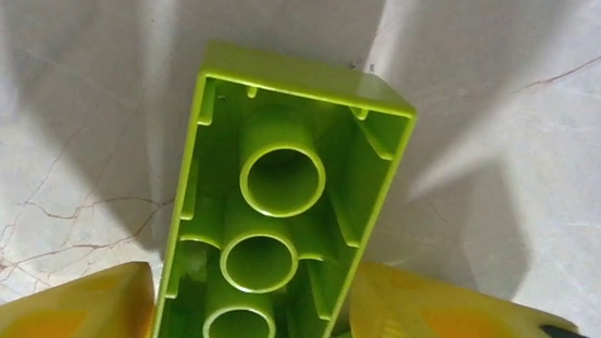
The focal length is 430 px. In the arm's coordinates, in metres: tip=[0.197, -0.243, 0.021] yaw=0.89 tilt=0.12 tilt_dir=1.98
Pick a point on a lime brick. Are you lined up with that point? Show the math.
Lime brick: pixel (276, 221)
Spot straight below the gripper: (250, 285)
Gap right in the image ≈ 0.004 m
Gap up in the image ≈ 0.022 m
Image right, in the arm's axes = (cos(yaw), sin(yaw)) = (cos(0.89), sin(0.89)) = (0.629, 0.777)
Image up, in the arm's axes = (-sin(yaw), cos(yaw)) = (-0.777, 0.629)
Move = gap right · image right + gap up · image up = 0.004 · (0.629, 0.777) + 0.022 · (-0.777, 0.629) = (-0.015, 0.017) m
Goal = tip + move = (0.197, -0.243) + (-0.015, 0.017) = (0.182, -0.226) m
Distance to move = √((-0.015)² + 0.017²) = 0.023 m
Lined up (within 0.02 m)? 0.023 ≥ 0.02, so no
